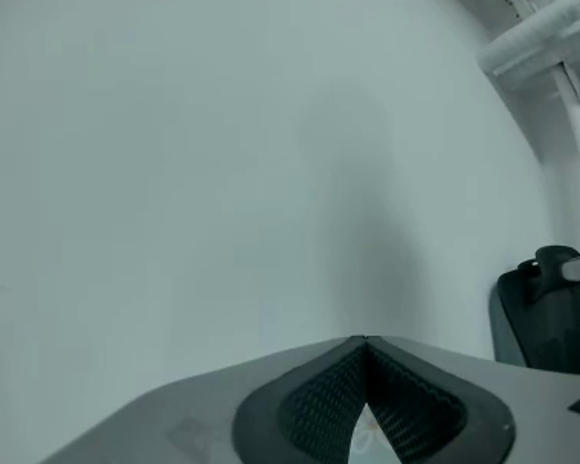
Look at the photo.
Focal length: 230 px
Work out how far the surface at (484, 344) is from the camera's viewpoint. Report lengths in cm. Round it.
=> About 50 cm from the camera.
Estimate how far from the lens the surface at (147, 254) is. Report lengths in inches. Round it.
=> Roughly 14 in.
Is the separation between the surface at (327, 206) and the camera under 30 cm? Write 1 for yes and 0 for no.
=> 0
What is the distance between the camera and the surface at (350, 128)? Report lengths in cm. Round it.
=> It's about 48 cm away.
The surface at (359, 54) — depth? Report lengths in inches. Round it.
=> 20 in or so.
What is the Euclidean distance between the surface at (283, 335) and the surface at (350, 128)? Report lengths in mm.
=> 446 mm
